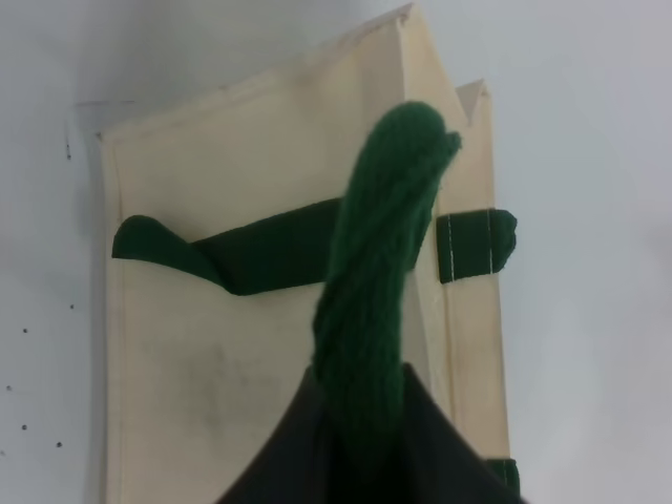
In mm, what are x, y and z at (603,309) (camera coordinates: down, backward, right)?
(46, -483, 201)

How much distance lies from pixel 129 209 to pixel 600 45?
38.4 cm

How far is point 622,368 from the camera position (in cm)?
47.9

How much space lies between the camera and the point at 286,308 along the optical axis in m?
0.416

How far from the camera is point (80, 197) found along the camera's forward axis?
0.443 metres

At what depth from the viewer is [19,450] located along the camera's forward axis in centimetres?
41.6

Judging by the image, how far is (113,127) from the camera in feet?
1.483

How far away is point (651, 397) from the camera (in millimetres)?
479

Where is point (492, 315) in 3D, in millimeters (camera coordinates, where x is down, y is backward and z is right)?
(49, -465, 115)

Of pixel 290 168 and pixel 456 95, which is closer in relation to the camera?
pixel 290 168

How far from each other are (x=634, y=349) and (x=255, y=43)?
0.363 metres

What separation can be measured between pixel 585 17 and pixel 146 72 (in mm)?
344

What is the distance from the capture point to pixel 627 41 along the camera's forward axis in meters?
0.517

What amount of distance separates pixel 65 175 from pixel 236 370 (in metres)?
0.179

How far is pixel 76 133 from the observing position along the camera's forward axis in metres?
0.449

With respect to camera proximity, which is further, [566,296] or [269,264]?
[566,296]

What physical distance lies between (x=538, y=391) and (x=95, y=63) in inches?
15.58

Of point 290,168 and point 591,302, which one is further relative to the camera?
point 591,302

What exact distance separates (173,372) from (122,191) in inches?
5.14

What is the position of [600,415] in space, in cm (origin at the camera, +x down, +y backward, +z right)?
(12.2, -47.2, 19.4)

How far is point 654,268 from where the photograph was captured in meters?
0.493
